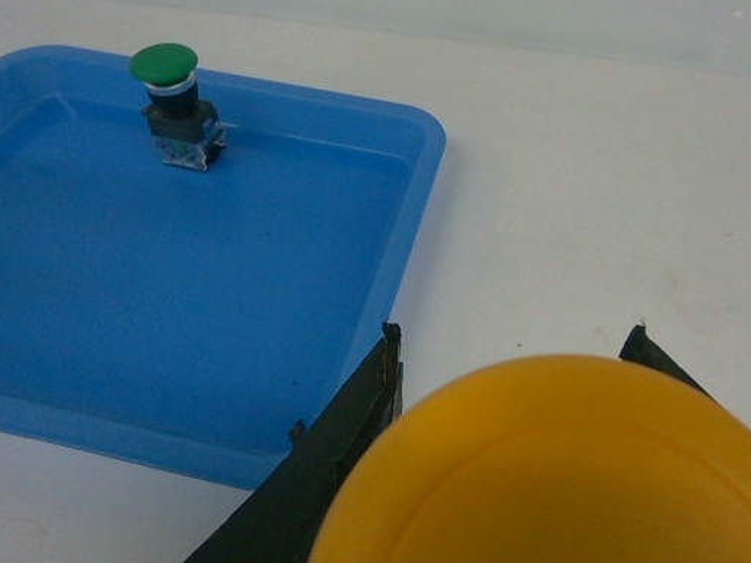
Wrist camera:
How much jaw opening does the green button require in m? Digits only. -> 0.037
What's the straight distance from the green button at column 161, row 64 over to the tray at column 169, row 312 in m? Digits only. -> 0.143
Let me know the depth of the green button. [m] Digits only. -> 0.341
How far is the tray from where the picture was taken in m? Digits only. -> 0.313
